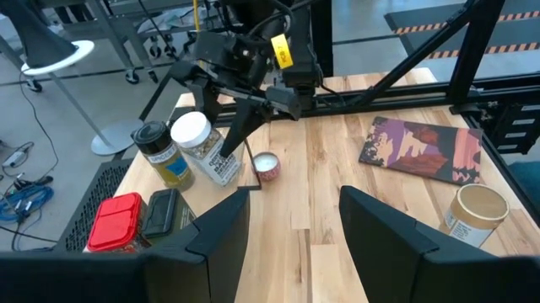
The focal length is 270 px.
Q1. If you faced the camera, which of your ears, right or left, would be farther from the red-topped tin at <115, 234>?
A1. Left

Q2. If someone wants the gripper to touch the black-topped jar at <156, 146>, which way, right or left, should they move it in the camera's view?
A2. Left

